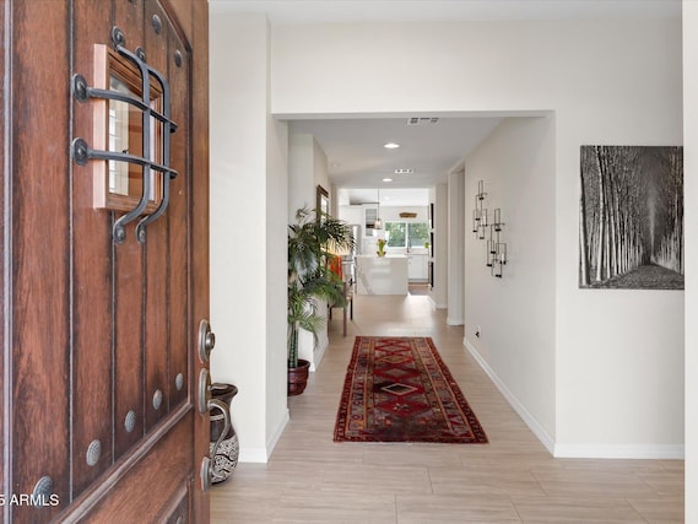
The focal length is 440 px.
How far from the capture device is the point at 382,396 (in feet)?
12.0

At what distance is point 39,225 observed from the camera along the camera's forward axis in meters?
0.53

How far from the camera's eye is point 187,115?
96cm

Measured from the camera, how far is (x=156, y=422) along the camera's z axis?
824 mm

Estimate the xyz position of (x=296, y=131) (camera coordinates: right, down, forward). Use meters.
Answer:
(-0.52, -1.29, 4.36)

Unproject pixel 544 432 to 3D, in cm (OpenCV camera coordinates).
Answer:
(126, 110, 279)

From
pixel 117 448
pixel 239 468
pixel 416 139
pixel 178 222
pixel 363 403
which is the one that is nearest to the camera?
pixel 117 448

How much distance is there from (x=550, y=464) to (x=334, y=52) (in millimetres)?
2800

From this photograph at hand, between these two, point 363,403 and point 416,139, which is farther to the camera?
point 416,139

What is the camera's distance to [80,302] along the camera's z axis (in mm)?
606

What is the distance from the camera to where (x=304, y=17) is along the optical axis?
8.68 ft

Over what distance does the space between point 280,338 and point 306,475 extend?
0.91 metres

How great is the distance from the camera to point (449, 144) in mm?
4817

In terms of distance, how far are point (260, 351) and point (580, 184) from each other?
217 centimetres

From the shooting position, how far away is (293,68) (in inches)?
108

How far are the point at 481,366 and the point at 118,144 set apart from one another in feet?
14.0

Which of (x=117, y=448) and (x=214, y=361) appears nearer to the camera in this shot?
(x=117, y=448)

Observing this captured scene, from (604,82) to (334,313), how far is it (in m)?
5.69

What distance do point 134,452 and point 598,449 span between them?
2.79 metres

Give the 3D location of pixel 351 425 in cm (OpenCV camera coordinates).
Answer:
(2, 115, 309)

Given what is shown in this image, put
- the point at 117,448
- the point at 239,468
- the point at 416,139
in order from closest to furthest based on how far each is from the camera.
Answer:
the point at 117,448, the point at 239,468, the point at 416,139

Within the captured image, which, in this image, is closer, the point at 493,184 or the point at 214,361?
the point at 214,361

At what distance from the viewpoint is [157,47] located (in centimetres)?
82
